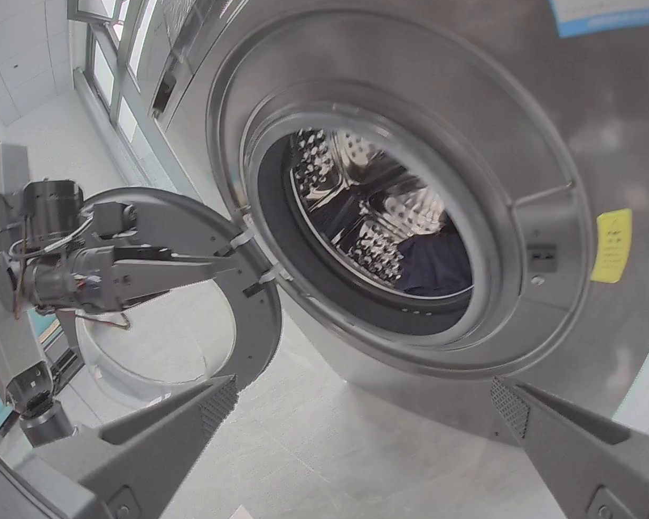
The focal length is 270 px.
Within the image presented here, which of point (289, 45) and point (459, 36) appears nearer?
point (459, 36)

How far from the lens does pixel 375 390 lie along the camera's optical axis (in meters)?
0.595

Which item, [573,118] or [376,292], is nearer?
[573,118]

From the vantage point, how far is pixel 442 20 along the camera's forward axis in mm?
100

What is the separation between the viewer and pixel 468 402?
0.355 metres

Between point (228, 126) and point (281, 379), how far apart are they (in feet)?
2.550

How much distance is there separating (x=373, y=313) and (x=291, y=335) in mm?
662

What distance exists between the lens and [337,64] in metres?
0.162

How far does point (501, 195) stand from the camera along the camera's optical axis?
15.1cm

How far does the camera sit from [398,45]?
0.413 ft

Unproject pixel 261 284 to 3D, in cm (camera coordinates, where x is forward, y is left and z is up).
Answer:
(44.4, 10.3, -4.1)

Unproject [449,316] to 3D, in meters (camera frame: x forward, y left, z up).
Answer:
(0.319, -0.155, -0.073)

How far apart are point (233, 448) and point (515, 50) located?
0.969 meters

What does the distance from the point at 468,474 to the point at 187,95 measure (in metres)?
0.749

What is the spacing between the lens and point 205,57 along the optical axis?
8.79 inches

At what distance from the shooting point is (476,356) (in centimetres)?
27.9

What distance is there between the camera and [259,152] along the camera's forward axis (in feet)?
0.917

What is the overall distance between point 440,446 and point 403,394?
0.145 meters

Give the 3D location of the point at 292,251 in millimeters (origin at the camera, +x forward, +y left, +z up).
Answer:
(424, 50, 12)

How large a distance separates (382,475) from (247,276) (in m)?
0.483

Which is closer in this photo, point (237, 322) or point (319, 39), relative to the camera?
point (319, 39)

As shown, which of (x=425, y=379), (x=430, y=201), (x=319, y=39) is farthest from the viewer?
(x=430, y=201)

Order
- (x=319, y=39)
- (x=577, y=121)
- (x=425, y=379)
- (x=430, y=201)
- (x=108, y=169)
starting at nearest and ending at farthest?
(x=577, y=121) < (x=319, y=39) < (x=425, y=379) < (x=430, y=201) < (x=108, y=169)
